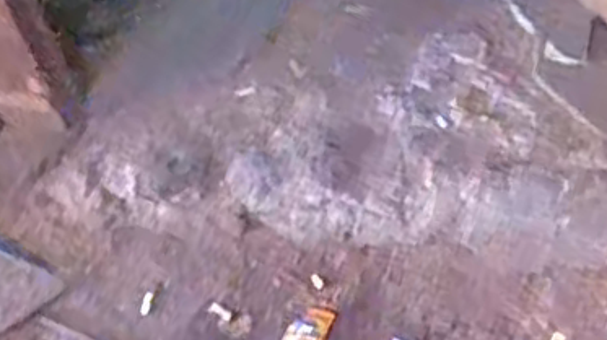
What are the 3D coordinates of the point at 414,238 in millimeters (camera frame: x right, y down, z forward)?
(153, 94, 1312)

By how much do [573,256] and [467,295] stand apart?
0.507ft

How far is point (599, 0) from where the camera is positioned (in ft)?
4.276

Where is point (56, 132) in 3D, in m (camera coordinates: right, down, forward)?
(-0.328, -0.049, 1.290)

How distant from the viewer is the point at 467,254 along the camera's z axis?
1.310 metres

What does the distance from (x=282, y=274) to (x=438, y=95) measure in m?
0.331

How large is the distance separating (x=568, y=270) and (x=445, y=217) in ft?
0.616

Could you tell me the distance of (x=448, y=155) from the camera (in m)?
1.284

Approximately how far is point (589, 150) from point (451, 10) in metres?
0.290

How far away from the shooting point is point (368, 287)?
1.325 meters

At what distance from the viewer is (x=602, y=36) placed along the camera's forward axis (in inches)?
51.86

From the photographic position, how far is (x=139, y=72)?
1.275 m

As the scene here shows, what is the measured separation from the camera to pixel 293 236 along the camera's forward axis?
4.380ft

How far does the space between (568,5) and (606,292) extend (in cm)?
40.0

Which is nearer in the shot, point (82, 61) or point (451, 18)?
point (82, 61)

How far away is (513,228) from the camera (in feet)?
4.214

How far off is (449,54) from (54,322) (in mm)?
661

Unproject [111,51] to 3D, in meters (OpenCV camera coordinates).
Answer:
(-0.249, -0.154, 1.263)

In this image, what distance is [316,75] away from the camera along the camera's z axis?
1.349 metres
